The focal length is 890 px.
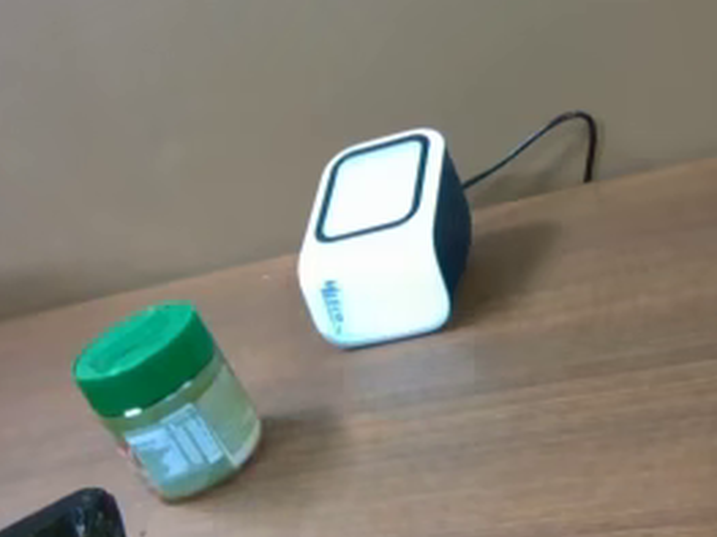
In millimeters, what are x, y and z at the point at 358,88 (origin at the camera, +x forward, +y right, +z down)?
(657, 2, -132)

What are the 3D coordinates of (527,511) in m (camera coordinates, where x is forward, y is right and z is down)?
(0.370, 0.071, 0.101)

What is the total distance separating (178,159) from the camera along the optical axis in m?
0.745

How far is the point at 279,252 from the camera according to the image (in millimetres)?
762

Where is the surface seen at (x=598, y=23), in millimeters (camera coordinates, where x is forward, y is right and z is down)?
(570, 160, -165)

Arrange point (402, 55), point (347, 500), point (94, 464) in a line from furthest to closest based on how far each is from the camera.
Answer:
point (402, 55) > point (94, 464) > point (347, 500)

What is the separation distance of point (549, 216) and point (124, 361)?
0.288m

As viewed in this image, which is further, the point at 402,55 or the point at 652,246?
the point at 402,55

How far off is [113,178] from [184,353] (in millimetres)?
349

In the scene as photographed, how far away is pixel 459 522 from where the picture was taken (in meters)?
0.384

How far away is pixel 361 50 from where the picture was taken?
0.640 m

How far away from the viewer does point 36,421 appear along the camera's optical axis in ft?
2.179

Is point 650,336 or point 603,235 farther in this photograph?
point 603,235

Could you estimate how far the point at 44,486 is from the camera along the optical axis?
0.575 metres

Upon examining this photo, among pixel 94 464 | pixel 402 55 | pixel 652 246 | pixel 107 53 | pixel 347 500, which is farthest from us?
pixel 107 53

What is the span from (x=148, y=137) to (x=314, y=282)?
0.880 feet

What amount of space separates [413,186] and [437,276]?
0.065 m

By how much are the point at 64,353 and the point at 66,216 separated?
12.5 centimetres

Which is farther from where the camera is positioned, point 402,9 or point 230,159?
point 230,159

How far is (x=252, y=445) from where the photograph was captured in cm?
49.7

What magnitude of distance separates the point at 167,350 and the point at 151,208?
33.9cm

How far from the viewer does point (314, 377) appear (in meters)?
0.547

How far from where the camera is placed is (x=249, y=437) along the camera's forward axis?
49.5 cm
